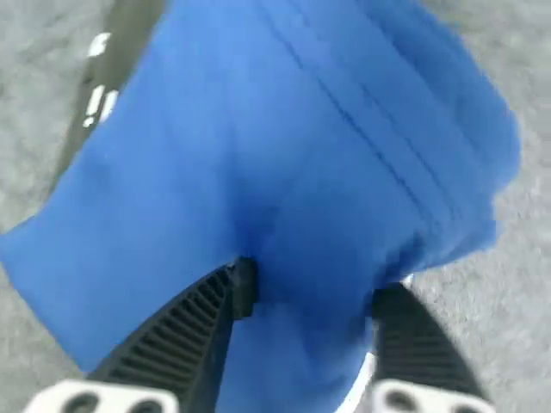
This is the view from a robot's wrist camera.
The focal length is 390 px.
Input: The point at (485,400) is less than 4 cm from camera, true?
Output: No
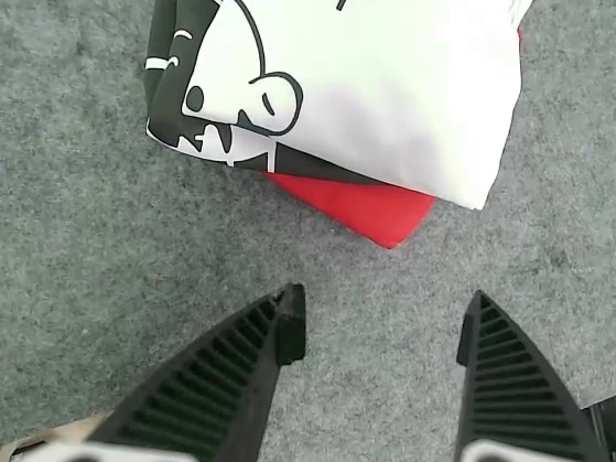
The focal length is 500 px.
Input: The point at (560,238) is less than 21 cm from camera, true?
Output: No
